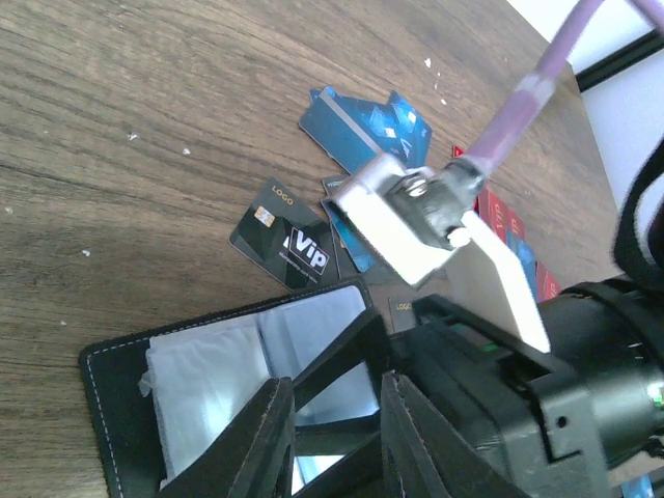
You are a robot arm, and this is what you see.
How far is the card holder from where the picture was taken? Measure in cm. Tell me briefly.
15.8 cm.
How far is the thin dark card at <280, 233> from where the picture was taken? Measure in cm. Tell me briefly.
23.2 cm.
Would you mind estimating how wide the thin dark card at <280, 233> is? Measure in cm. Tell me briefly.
roughly 6.7 cm
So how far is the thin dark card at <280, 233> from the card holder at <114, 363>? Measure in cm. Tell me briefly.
~10.7 cm
